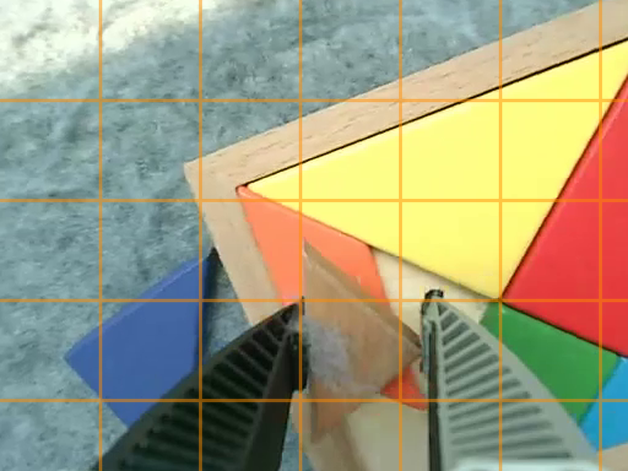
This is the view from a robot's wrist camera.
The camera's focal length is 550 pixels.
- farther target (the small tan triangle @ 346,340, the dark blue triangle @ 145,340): the dark blue triangle
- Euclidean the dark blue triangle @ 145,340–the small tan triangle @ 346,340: 55 mm
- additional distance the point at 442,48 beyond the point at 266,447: 32 mm
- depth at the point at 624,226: 129 mm
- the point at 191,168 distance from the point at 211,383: 53 mm
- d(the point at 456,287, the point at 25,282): 112 mm
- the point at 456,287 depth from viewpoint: 138 mm
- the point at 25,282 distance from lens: 149 mm
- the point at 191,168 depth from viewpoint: 132 mm
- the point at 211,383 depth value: 104 mm
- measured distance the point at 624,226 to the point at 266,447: 97 mm
